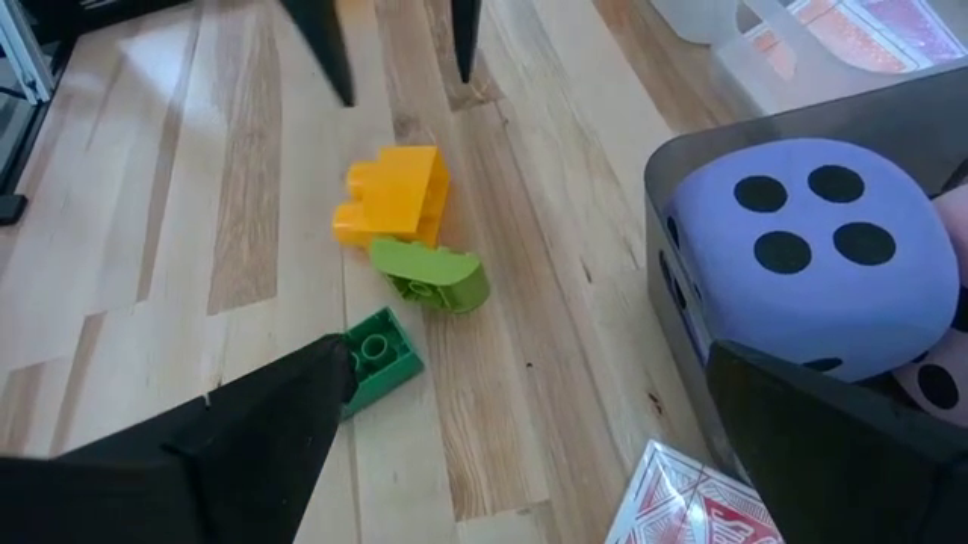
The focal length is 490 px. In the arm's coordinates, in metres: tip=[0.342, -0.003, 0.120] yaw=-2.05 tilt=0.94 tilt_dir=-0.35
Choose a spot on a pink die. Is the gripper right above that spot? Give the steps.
Pink die: pixel (932, 378)
Going straight down, the gripper lands at: (561, 476)
Error right in the picture ≈ 0.144 m
Error up in the picture ≈ 0.024 m
Picture right, in the arm's axes = (cos(yaw), sin(yaw)) = (cos(-2.05), sin(-2.05)) = (-0.461, -0.887)
Picture up, in the arm's axes = (-sin(yaw), cos(yaw)) = (0.887, -0.461)
Move = error right × picture right + error up × picture up = 0.144 × (-0.461, -0.887) + 0.024 × (0.887, -0.461) = (-0.045, -0.139) m
Goal = tip + move = (0.342, -0.003) + (-0.045, -0.139) = (0.297, -0.142) m
Length of the move = √((-0.045)² + (-0.139)²) = 0.146 m
Lined up (within 0.02 m)? 0.146 ≥ 0.02, so no
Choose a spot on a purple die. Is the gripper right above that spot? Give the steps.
Purple die: pixel (805, 225)
Going straight down, the gripper lands at: (561, 476)
Error right in the picture ≈ 0.093 m
Error up in the picture ≈ 0.062 m
Picture right, in the arm's axes = (cos(yaw), sin(yaw)) = (cos(-2.05), sin(-2.05)) = (-0.461, -0.887)
Picture up, in the arm's axes = (-sin(yaw), cos(yaw)) = (0.887, -0.461)
Move = error right × picture right + error up × picture up = 0.093 × (-0.461, -0.887) + 0.062 × (0.887, -0.461) = (0.012, -0.111) m
Goal = tip + move = (0.342, -0.003) + (0.012, -0.111) = (0.354, -0.114) m
Length of the move = √(0.012² + (-0.111)²) = 0.112 m
Lined up (within 0.02 m)? 0.112 ≥ 0.02, so no
